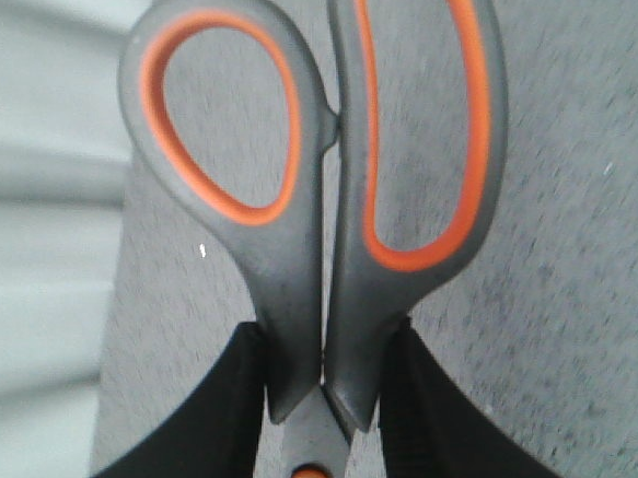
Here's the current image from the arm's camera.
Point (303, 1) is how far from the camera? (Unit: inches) Estimated at 16.1 in.
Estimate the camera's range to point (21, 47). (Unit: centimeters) 40.6 cm.
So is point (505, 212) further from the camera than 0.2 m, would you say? Yes
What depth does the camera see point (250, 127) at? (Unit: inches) Roughly 16.9 in.
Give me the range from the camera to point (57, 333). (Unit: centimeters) About 48.1 cm.
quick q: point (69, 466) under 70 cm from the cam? Yes
